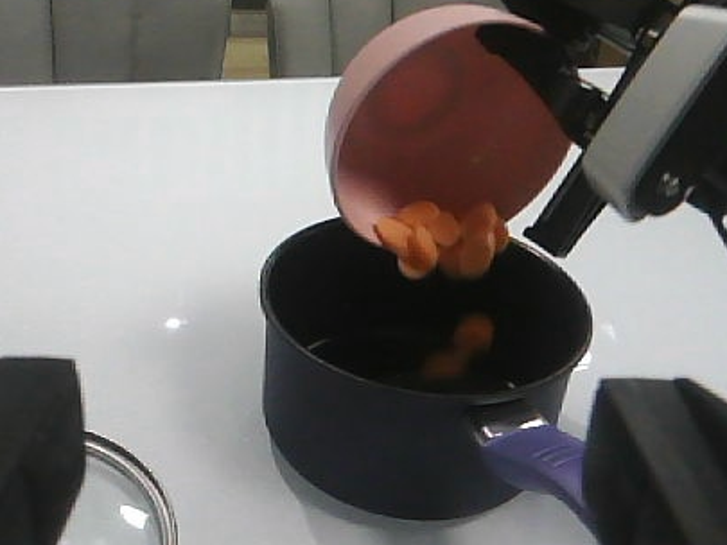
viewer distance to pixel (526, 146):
0.464 metres.
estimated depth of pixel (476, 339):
0.525 metres.
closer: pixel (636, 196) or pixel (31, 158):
Pixel (636, 196).
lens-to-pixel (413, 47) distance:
0.386 metres.
